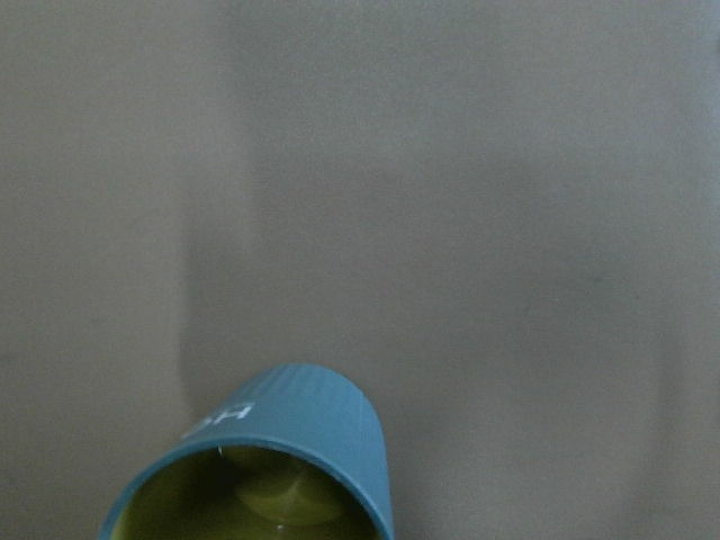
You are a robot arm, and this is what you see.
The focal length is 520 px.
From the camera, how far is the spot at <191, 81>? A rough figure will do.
The spot at <191, 81> sits about 23 centimetres away.

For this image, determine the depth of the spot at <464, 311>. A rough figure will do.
Depth: 23 centimetres.

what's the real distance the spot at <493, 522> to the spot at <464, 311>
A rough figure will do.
I get 10 centimetres.

